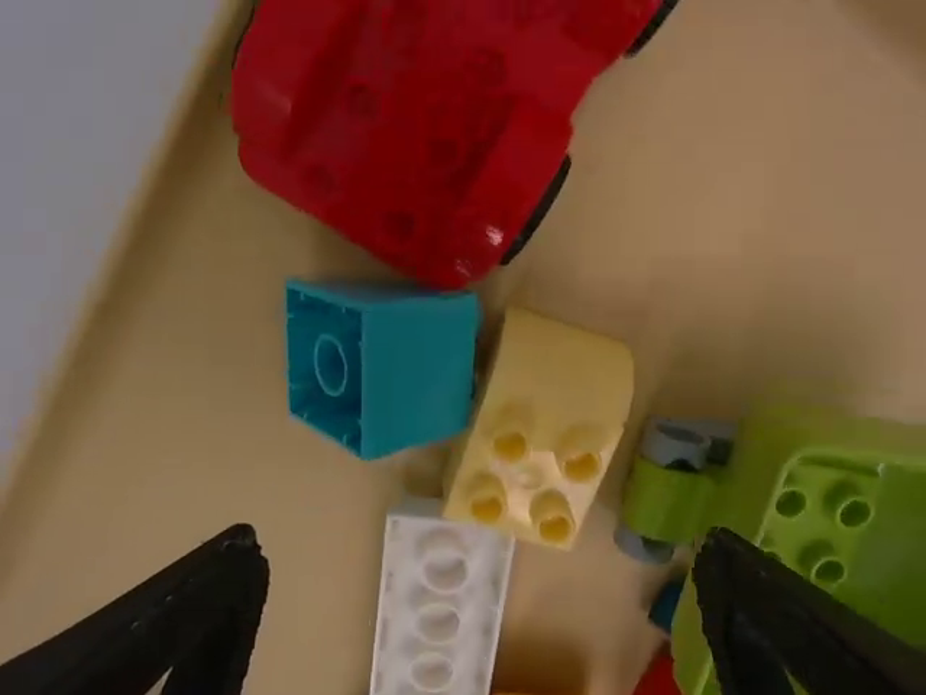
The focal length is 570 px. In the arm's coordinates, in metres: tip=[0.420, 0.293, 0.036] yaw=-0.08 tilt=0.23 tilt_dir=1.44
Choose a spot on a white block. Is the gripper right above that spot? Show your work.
White block: pixel (442, 600)
Spot straight below the gripper: (476, 472)
Gap right in the image ≈ -0.009 m
Gap up in the image ≈ -0.044 m
Image right, in the arm's axes = (cos(yaw), sin(yaw)) = (cos(-0.08), sin(-0.08)) = (0.997, -0.080)
Image up, in the arm's axes = (-sin(yaw), cos(yaw)) = (0.080, 0.997)
Move = gap right * image right + gap up * image up = -0.009 * (0.997, -0.080) + (-0.044) * (0.080, 0.997) = (-0.012, -0.043) m
Goal = tip + move = (0.420, 0.293) + (-0.012, -0.043) = (0.408, 0.250) m
Distance to move = sqrt((-0.012)^2 + (-0.043)^2) = 0.045 m
Lined up (within 0.02 m)? 0.045 >= 0.02, so no
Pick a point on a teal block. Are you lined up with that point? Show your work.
Teal block: pixel (384, 367)
Spot straight below the gripper: (476, 472)
Gap right in the image ≈ -0.018 m
Gap up in the image ≈ 0.027 m
Image right, in the arm's axes = (cos(yaw), sin(yaw)) = (cos(-0.08), sin(-0.08)) = (0.997, -0.080)
Image up, in the arm's axes = (-sin(yaw), cos(yaw)) = (0.080, 0.997)
Move = gap right * image right + gap up * image up = -0.018 * (0.997, -0.080) + 0.027 * (0.080, 0.997) = (-0.016, 0.028) m
Goal = tip + move = (0.420, 0.293) + (-0.016, 0.028) = (0.404, 0.321) m
Distance to move = sqrt((-0.016)^2 + 0.028^2) = 0.032 m
Lined up (within 0.02 m)? 0.032 >= 0.02, so no
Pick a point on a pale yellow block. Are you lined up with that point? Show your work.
Pale yellow block: pixel (538, 426)
Spot straight below the gripper: (476, 472)
Gap right in the image ≈ 0.014 m
Gap up in the image ≈ 0.010 m
Image right, in the arm's axes = (cos(yaw), sin(yaw)) = (cos(-0.08), sin(-0.08)) = (0.997, -0.080)
Image up, in the arm's axes = (-sin(yaw), cos(yaw)) = (0.080, 0.997)
Move = gap right * image right + gap up * image up = 0.014 * (0.997, -0.080) + 0.010 * (0.080, 0.997) = (0.015, 0.009) m
Goal = tip + move = (0.420, 0.293) + (0.015, 0.009) = (0.435, 0.302) m
Distance to move = sqrt(0.015^2 + 0.009^2) = 0.017 m
Lined up (within 0.02 m)? 0.017 < 0.02, so yes
